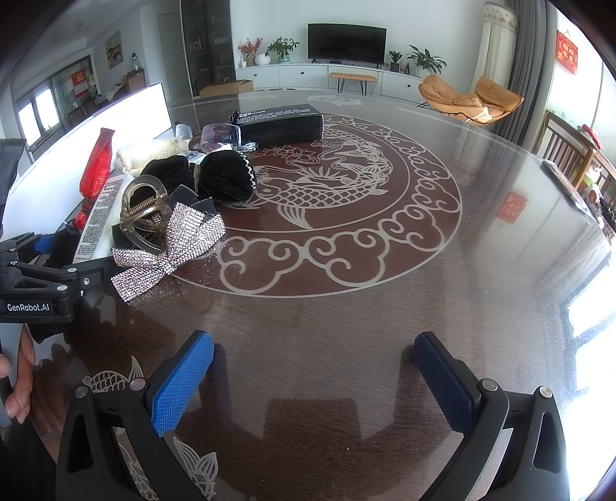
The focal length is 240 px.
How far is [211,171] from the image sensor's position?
0.146 metres

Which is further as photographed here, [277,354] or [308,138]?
[308,138]

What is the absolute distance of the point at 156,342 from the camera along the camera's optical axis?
0.357ft

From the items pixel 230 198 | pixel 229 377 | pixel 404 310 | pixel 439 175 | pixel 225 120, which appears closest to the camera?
pixel 229 377

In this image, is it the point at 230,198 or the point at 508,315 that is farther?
the point at 230,198

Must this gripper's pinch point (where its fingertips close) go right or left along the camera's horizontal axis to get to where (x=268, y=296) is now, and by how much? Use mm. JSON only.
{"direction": "left", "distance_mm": 24}

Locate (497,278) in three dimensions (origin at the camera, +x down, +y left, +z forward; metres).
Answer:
(0.010, -0.135, 0.134)

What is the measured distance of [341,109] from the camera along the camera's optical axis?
0.340 metres

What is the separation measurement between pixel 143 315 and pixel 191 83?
148.73 inches

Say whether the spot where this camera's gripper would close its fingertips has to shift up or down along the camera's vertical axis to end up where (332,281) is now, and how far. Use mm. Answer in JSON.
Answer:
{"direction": "up", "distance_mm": 27}

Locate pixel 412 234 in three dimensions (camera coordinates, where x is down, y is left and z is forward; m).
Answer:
(-0.021, -0.071, 0.157)

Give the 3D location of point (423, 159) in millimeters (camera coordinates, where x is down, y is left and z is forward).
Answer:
(-120, -128, 232)

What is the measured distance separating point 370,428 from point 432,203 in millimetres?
176

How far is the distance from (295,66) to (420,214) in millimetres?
2831

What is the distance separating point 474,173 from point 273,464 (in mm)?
330

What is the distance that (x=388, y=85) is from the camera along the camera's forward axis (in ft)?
6.095

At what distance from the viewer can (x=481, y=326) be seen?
0.372 ft

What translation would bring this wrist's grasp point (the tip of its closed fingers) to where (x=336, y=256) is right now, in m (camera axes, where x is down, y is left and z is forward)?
(-0.041, -0.014, 0.016)

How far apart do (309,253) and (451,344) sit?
0.100 m

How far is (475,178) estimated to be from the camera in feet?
0.714

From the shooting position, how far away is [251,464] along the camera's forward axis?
7.5 centimetres

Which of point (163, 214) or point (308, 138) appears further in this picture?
point (308, 138)

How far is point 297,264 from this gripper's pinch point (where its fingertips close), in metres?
0.040

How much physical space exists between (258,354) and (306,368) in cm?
2.4

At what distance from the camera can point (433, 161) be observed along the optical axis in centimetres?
23.2

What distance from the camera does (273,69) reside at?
205.3 centimetres

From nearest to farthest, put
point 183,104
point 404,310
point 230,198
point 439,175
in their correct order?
1. point 404,310
2. point 230,198
3. point 439,175
4. point 183,104
